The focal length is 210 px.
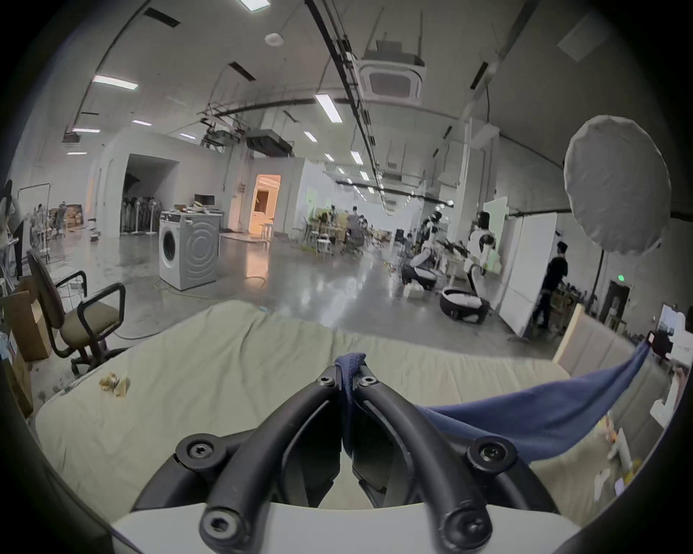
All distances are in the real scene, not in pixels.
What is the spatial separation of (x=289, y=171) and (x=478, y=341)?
6.979 metres

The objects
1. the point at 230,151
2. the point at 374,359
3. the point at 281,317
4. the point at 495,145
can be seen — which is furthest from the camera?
the point at 230,151

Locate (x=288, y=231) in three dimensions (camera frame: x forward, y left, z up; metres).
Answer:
(6.535, 1.923, 1.545)

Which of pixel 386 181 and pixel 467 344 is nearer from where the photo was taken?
pixel 467 344

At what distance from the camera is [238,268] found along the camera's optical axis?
3052mm

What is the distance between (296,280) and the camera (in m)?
3.071

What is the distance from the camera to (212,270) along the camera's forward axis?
2.135m

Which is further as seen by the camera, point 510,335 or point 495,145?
point 495,145

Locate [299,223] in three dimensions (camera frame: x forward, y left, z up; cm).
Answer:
(660.7, 157.7, 181.1)

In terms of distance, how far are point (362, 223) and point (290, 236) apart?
7.856ft

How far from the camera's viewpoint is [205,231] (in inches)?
73.87

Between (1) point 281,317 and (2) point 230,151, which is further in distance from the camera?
(2) point 230,151

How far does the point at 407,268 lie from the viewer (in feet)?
12.635

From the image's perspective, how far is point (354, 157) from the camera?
6.489 meters

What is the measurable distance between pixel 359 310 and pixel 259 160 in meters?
6.842

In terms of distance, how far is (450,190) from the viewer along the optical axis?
6032 millimetres

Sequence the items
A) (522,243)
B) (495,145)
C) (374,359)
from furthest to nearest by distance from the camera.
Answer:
(495,145), (522,243), (374,359)

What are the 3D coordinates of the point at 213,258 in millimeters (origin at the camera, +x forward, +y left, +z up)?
(2111, 1586, 237)

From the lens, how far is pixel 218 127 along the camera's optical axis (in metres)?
4.685

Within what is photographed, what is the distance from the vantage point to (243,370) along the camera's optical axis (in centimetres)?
53.0

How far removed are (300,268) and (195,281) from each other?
2046 mm

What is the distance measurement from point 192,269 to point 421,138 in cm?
705.9

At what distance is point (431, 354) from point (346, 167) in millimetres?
7286
